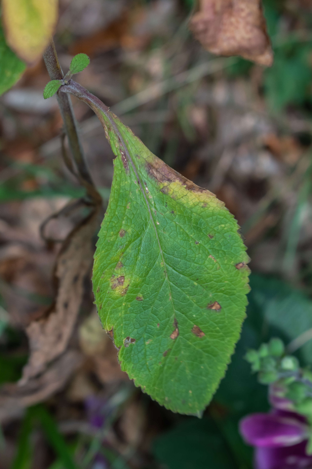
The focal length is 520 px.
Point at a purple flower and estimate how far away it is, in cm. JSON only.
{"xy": [273, 429], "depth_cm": 22.6}
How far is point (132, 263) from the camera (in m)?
0.15
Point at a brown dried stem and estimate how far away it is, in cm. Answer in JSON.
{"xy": [70, 122], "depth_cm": 16.1}
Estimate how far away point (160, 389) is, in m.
0.15
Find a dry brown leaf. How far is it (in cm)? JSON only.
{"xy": [66, 300], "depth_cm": 20.9}
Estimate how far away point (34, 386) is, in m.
0.27
